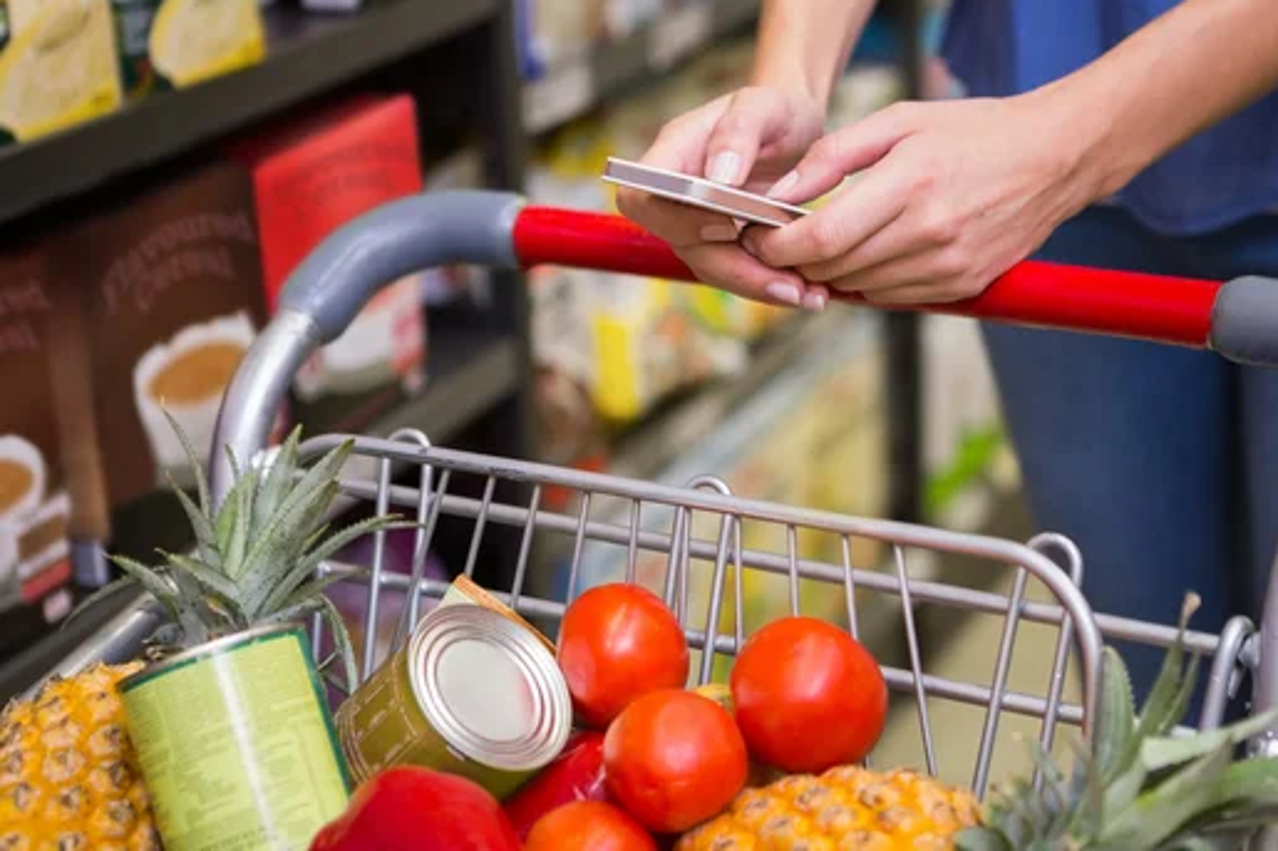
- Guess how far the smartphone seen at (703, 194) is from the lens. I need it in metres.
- 1.27 metres
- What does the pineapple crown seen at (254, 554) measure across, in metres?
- 0.15 metres
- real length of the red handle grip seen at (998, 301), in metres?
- 0.33 metres
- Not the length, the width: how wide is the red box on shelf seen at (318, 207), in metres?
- 0.12 metres
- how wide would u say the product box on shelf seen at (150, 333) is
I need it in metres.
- 0.12 metres
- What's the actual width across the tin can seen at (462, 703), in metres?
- 0.09 metres
